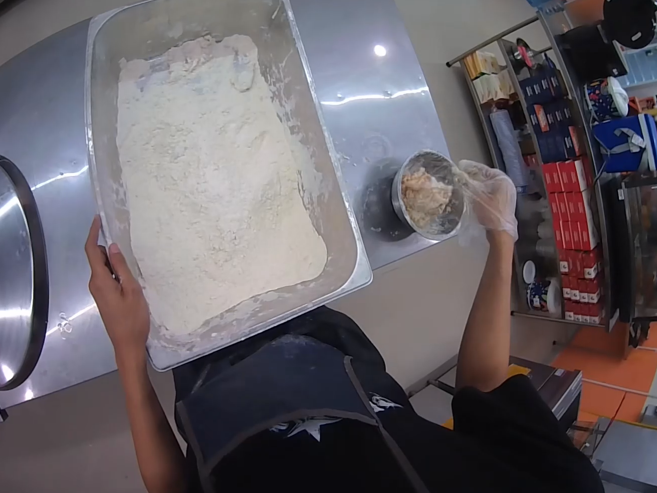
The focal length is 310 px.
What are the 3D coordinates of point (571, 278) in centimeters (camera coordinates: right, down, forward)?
(148.5, 19.2, 146.8)

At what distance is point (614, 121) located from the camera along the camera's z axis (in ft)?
3.47

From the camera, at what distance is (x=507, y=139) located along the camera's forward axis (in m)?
1.68

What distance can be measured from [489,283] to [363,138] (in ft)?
1.21

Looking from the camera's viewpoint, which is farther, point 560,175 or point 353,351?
point 560,175

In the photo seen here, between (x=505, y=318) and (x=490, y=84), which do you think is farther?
(x=490, y=84)

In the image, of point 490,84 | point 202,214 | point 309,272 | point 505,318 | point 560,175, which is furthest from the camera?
point 490,84

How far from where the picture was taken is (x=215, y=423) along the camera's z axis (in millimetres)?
216

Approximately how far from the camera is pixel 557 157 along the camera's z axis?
1.35m

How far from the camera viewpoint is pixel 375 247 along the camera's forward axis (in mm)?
622

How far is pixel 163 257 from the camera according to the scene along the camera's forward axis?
405 millimetres

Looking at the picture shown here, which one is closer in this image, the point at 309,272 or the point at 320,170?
the point at 320,170

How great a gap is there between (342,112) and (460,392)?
0.53m

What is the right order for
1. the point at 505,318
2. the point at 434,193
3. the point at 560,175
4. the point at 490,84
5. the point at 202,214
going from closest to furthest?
the point at 505,318 < the point at 202,214 < the point at 434,193 < the point at 560,175 < the point at 490,84

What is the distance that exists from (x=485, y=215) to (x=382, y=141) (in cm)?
29.7

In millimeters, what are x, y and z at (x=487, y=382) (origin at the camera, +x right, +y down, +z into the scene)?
(223, 196, 370)

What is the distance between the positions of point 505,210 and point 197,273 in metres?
0.46

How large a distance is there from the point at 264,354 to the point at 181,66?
1.632ft

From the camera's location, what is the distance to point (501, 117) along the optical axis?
1.68m

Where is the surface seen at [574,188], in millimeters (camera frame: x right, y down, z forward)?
(1355, -339, 1298)

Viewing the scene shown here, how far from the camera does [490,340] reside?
15.08 inches

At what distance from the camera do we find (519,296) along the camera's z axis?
6.170ft

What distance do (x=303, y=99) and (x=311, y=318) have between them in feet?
1.06
